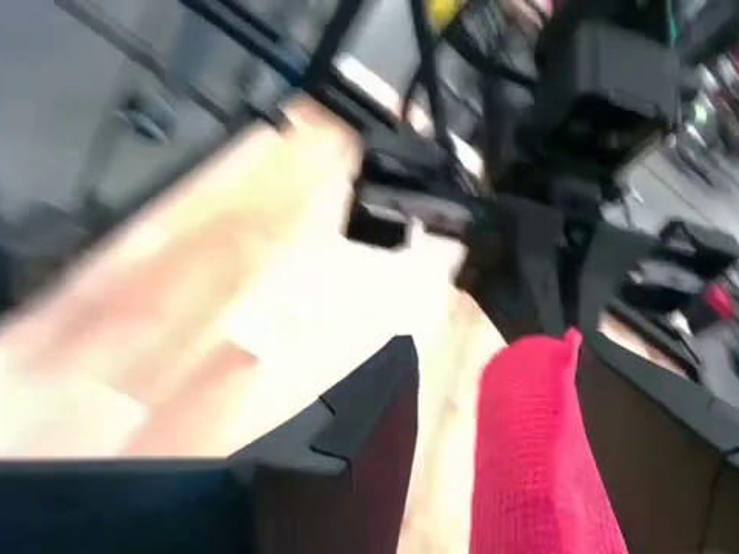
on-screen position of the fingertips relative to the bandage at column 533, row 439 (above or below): Above.
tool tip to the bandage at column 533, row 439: 3.7 cm.
